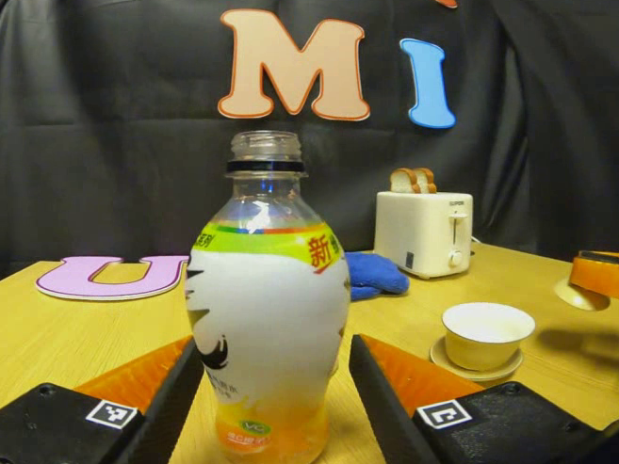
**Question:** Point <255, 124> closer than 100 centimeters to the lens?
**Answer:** yep

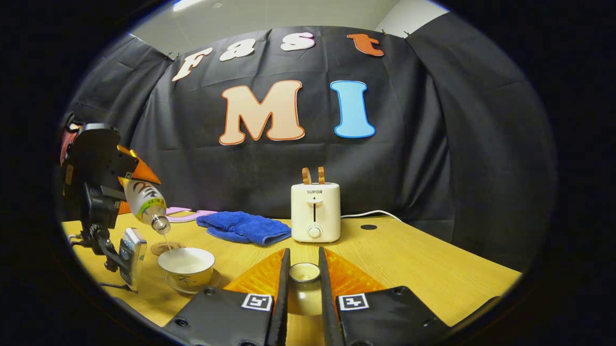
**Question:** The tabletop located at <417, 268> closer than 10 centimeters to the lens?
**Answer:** nope

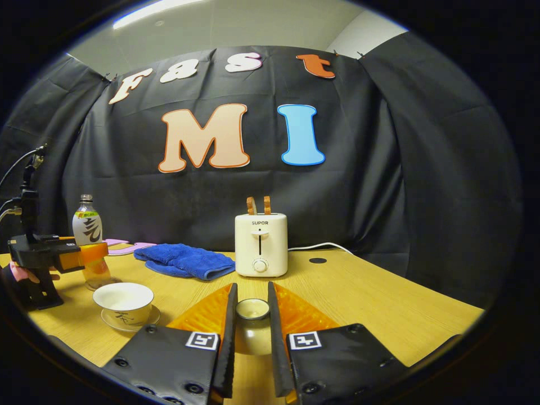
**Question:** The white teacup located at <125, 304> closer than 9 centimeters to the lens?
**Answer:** nope

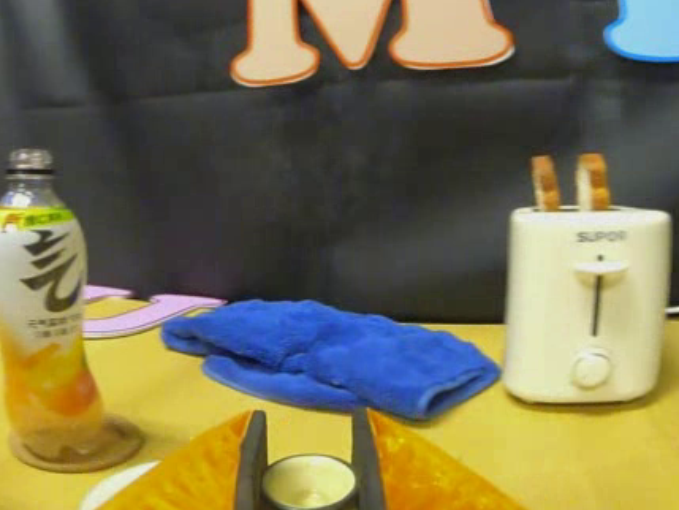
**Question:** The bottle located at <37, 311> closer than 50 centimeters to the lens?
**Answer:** yep

